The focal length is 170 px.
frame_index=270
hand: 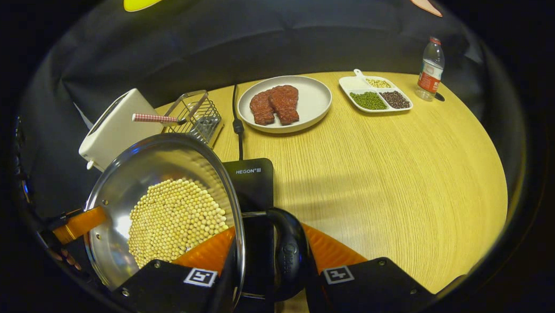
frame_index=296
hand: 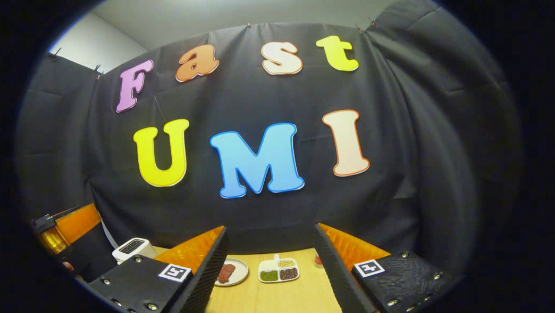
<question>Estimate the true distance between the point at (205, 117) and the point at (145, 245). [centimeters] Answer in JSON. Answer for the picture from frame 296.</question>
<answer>{"answer_cm": 69.5}</answer>
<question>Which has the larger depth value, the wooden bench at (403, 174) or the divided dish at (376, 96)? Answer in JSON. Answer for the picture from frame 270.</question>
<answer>{"answer": "divided dish"}</answer>
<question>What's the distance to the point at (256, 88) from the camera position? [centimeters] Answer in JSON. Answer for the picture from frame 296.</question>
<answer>{"answer_cm": 65.2}</answer>
